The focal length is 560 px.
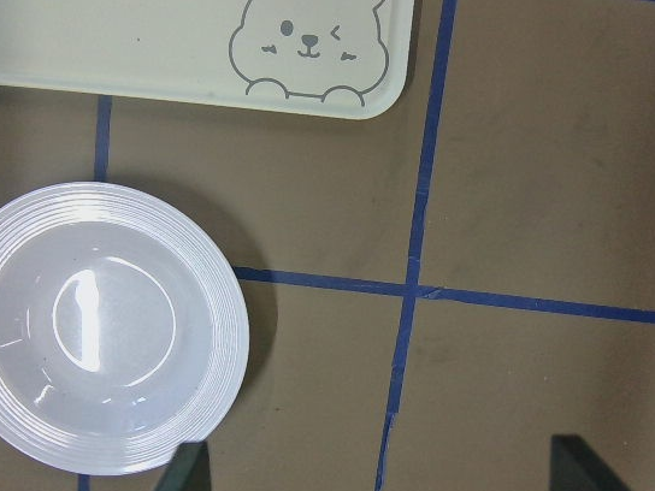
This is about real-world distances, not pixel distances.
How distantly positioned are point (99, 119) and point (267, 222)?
14.5cm

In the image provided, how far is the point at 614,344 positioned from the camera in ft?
1.448

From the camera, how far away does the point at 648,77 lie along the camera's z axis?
0.409 meters

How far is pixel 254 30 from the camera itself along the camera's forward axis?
0.406 metres

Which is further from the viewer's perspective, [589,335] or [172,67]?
[589,335]

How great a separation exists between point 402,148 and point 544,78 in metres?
0.115

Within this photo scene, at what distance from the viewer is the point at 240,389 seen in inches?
16.70

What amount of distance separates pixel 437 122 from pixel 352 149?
6.7 centimetres

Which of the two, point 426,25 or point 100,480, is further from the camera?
point 100,480

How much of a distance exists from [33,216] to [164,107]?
121 mm

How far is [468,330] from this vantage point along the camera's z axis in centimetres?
44.1

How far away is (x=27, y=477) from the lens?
466 mm

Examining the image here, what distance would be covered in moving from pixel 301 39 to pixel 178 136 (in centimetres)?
11.5

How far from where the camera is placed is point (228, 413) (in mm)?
455

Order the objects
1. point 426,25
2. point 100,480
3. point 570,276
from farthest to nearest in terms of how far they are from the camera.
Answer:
1. point 100,480
2. point 570,276
3. point 426,25

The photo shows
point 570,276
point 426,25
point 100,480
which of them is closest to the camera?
point 426,25

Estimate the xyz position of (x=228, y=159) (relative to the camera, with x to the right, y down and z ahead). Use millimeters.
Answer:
(-75, -65, 422)

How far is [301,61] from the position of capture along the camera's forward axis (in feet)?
1.342

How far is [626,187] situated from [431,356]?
0.197 m

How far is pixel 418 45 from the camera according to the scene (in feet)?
1.337

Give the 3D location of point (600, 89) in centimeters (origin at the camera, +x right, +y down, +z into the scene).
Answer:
(20.1, -11.5, 41.1)

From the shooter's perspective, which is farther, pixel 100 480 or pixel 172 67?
pixel 100 480

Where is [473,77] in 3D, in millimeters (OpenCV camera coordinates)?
(107, -123, 411)
